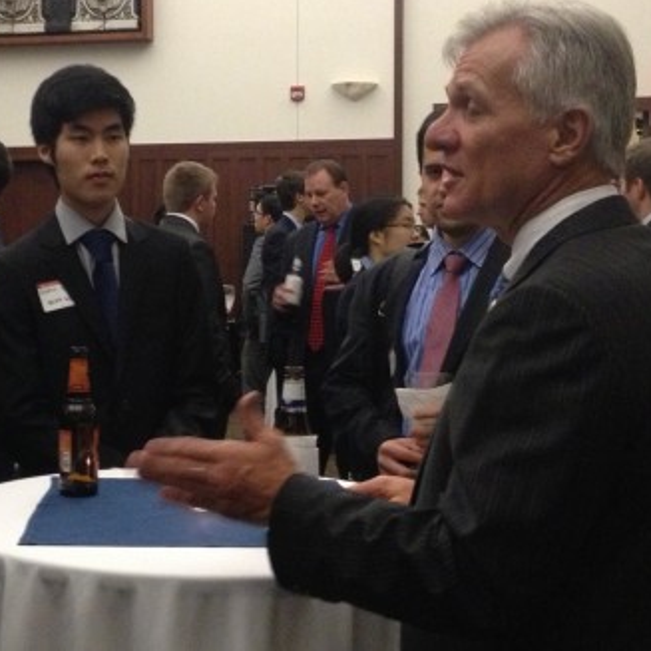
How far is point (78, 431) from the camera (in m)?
2.596
